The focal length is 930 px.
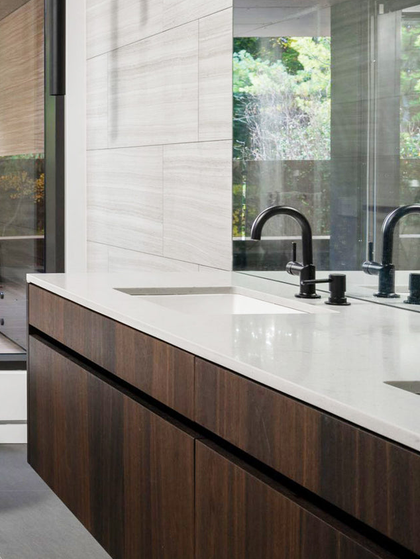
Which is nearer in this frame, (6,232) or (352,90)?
(352,90)

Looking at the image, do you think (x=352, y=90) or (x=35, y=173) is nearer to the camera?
(x=352, y=90)

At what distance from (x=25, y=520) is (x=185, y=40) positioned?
5.73 feet

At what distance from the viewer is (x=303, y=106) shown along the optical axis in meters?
2.48

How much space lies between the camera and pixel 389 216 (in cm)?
202

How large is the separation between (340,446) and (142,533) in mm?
878

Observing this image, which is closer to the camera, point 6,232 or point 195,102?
point 195,102

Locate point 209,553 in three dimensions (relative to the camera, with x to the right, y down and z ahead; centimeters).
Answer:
(0, 46, 156)

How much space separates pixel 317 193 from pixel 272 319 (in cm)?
65

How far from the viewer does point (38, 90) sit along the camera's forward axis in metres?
4.26

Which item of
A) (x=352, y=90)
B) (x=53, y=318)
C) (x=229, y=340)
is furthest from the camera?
(x=53, y=318)

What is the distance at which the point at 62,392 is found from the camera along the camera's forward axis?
8.18 feet

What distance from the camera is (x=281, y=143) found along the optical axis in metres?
2.64

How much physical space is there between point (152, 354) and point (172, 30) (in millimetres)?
1822

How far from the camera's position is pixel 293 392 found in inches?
49.5

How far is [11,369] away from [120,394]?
7.75ft

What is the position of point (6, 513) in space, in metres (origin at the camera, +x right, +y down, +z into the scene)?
(-0.71, 0.82, 3.29)

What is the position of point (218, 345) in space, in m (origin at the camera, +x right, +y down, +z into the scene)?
(0.01, 0.11, 1.56)

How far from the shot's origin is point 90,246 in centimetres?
425

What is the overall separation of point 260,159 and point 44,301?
0.76 metres

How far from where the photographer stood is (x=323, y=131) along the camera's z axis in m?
2.36

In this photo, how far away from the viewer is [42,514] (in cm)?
329

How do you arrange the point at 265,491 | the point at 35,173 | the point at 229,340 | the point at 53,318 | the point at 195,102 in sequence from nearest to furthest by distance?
the point at 265,491 → the point at 229,340 → the point at 53,318 → the point at 195,102 → the point at 35,173
